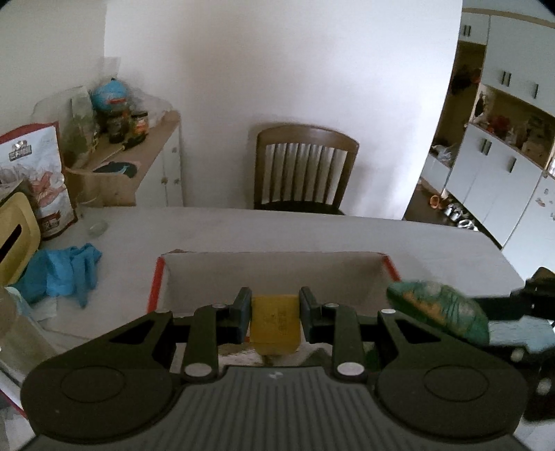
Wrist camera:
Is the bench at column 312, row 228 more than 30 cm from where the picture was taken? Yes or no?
yes
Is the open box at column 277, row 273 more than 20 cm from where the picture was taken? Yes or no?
yes
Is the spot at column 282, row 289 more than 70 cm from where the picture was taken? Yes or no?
no
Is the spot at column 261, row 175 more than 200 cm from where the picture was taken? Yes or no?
no
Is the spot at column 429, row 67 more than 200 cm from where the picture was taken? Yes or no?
no
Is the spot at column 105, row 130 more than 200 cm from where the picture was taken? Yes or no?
no
